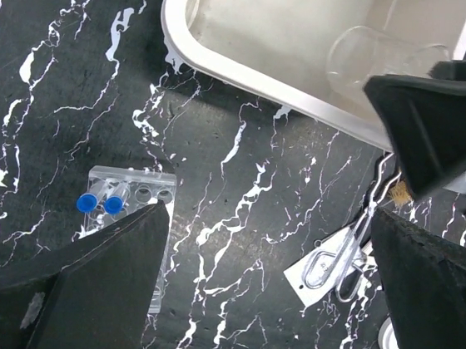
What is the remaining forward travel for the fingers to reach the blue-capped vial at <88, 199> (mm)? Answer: 70 mm
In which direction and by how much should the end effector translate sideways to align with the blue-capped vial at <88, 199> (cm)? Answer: left 13.4 cm
